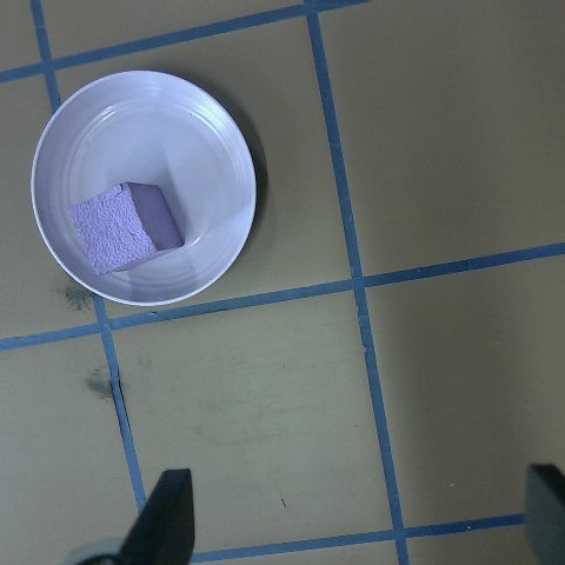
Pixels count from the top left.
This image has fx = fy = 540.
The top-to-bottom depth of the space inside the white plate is 2.2 centimetres.
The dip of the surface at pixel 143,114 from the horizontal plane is 10°.
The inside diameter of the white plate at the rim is 18.8 centimetres.
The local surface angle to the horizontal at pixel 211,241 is 18°.
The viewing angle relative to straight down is 11°.
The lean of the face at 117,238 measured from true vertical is 80°.
